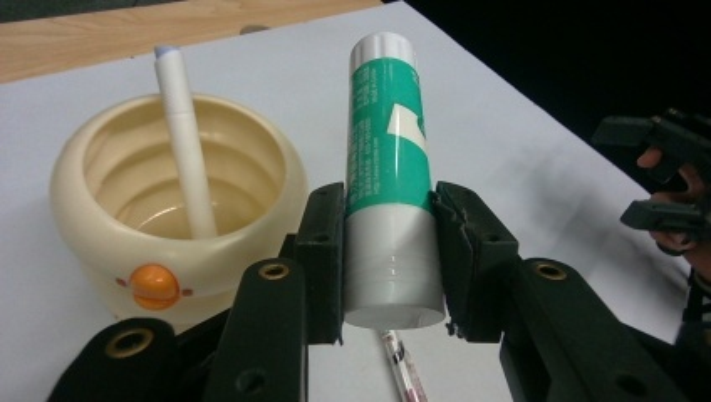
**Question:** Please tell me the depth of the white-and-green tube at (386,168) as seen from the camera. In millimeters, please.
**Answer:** 97

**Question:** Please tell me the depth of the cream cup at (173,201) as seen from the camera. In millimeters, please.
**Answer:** 229

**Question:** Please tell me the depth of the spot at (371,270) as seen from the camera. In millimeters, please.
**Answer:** 84

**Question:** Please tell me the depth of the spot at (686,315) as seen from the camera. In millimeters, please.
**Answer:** 347

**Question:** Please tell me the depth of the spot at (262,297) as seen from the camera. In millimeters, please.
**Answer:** 64

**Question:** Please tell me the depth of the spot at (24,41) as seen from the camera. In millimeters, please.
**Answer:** 306

